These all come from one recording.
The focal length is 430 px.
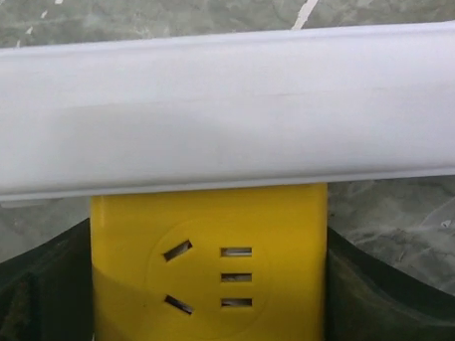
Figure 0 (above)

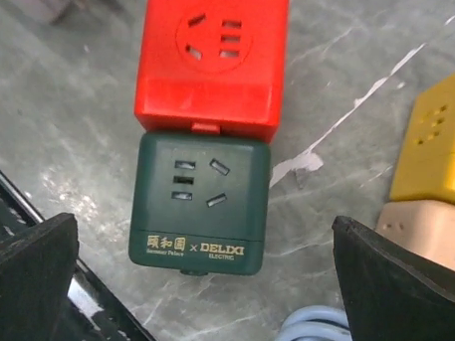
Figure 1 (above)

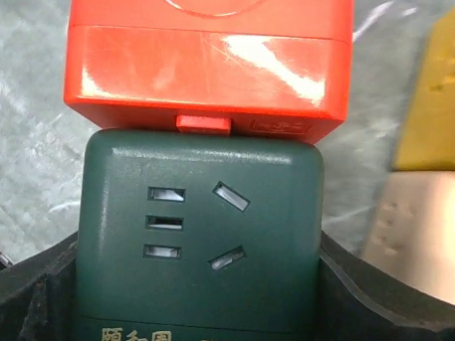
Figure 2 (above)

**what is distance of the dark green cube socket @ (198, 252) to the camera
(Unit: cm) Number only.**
9.6

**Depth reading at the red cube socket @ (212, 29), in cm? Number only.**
8.6

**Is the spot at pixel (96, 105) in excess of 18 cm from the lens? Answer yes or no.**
no

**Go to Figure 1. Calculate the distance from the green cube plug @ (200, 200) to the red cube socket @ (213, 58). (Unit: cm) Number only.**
5.7

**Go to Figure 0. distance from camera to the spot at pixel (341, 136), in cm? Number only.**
8.6

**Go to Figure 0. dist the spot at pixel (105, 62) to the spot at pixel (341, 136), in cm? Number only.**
5.0

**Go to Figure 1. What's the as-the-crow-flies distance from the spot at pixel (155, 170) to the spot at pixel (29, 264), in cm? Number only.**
7.3

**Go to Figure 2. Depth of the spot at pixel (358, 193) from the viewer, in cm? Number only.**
18.0

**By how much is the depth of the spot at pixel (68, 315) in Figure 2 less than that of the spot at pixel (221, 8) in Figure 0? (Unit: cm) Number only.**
7.4

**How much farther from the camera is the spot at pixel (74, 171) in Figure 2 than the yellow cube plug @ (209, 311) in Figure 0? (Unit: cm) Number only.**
7.9

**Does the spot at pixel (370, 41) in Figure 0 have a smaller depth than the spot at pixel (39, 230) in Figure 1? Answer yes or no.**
yes

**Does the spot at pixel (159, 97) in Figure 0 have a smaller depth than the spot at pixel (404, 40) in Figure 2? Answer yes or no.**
yes

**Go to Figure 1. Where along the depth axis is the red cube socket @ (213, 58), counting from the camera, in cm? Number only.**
17.3

